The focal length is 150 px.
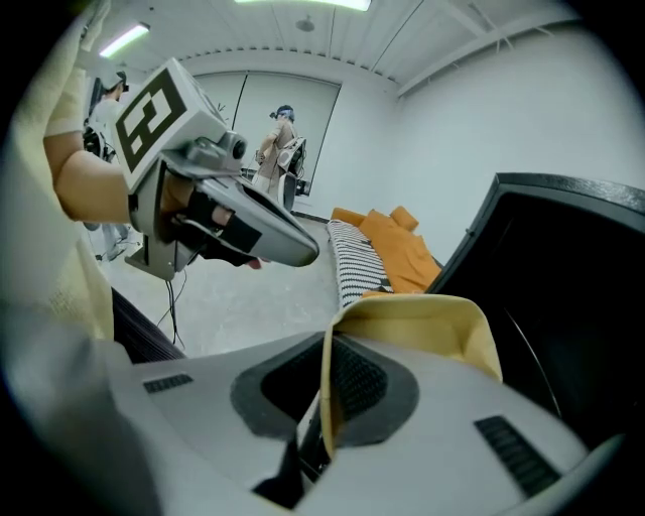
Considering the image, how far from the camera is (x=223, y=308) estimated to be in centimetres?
86.5

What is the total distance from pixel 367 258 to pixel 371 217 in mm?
788

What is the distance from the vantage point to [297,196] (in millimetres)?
2672

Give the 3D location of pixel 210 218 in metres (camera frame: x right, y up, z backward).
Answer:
(-0.076, 0.024, -0.083)

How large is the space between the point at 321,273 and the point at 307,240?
1.46 meters

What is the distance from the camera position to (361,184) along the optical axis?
2.53 m

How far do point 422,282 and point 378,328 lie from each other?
2.883 feet

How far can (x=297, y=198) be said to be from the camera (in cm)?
266.8

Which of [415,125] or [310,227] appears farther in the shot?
[310,227]

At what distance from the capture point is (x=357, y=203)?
8.819ft

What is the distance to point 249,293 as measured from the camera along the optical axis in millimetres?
1057

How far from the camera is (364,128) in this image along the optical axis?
2080 millimetres

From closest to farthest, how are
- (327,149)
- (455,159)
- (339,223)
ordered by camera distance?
(455,159) < (339,223) < (327,149)

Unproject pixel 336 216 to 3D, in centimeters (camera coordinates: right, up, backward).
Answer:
(12.6, 51.4, -198.5)

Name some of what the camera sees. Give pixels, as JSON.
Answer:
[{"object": "person", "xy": [277, 142]}]

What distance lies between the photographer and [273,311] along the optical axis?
998mm

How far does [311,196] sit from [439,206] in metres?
2.13
